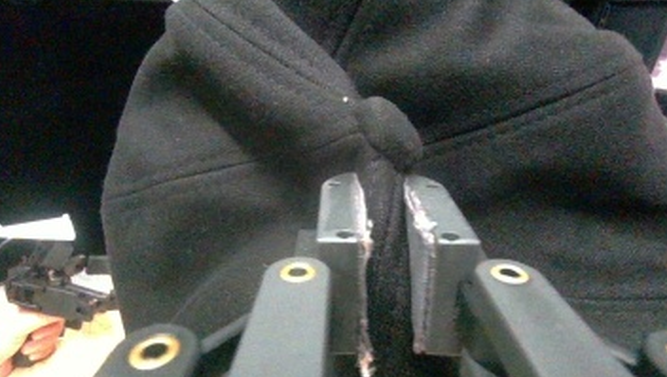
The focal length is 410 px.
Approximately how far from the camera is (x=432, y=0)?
15.0 centimetres

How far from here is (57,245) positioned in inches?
17.69

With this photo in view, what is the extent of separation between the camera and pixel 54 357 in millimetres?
456

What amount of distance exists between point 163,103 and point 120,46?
104.8 cm

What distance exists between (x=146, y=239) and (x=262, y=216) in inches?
1.58

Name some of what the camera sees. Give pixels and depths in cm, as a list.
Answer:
- cap (525,107): 13.5 cm

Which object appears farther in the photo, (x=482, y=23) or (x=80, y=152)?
(x=80, y=152)

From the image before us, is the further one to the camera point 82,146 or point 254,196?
point 82,146

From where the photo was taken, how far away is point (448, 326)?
0.080 m

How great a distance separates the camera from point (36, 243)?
1.444 ft

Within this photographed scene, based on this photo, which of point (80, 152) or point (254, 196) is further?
point (80, 152)

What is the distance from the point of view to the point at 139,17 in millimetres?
1041

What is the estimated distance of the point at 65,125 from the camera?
1.021 metres

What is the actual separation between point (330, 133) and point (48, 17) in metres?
1.082

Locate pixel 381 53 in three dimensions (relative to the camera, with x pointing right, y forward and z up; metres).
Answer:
(0.018, 0.149, 0.049)

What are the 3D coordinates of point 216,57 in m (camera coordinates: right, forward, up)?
(-0.037, 0.131, 0.042)

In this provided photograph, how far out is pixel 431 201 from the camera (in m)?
0.093

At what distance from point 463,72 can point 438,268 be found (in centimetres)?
8.4
